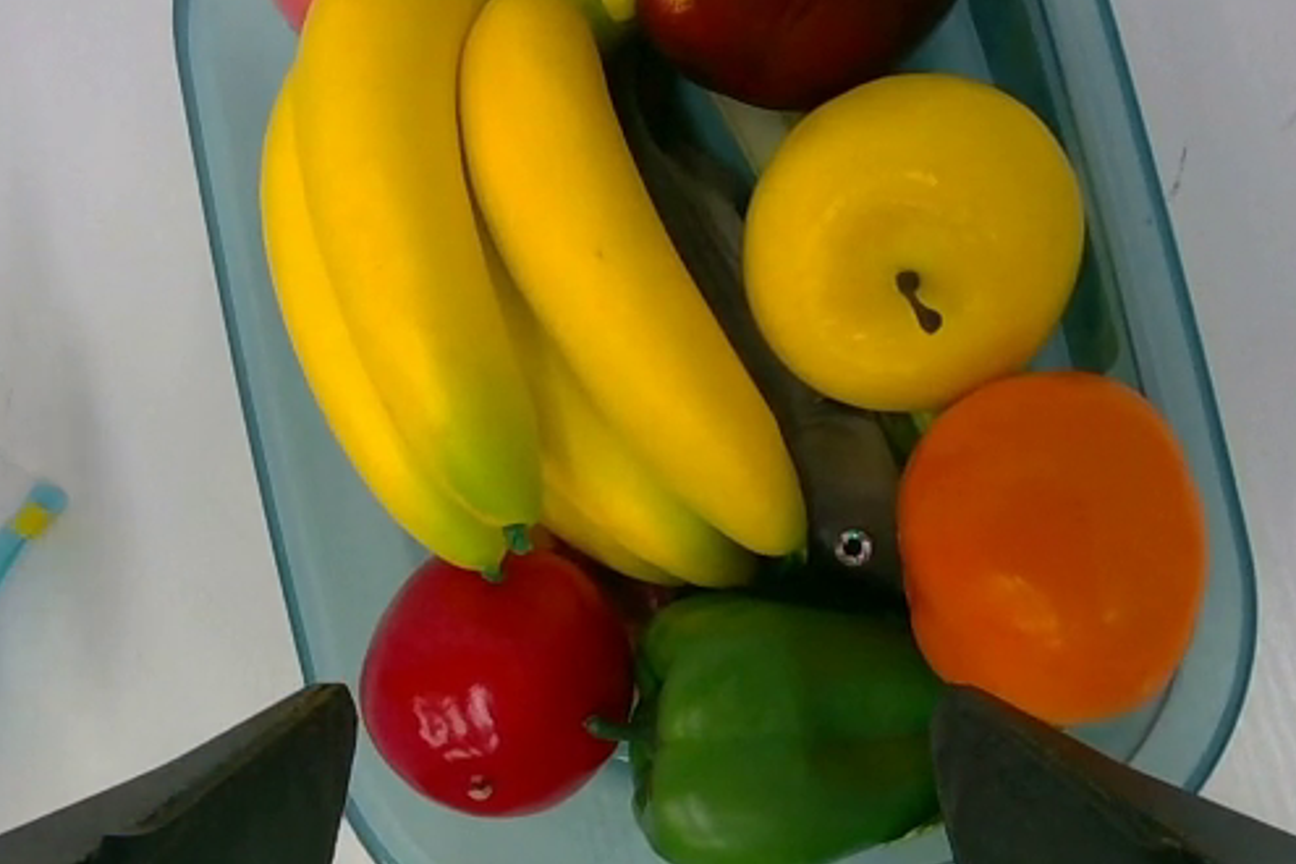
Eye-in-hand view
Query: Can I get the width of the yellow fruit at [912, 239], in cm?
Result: Approximately 7.7 centimetres.
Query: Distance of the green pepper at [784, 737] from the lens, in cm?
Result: Approximately 25.6 centimetres.
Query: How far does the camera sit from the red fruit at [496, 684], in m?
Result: Maybe 0.267 metres.
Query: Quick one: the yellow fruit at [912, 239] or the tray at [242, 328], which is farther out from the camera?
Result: It's the tray.
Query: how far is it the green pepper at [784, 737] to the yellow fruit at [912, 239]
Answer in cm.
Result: About 12.0 centimetres.
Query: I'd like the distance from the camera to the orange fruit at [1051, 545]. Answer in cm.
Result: 21.6 centimetres from the camera.
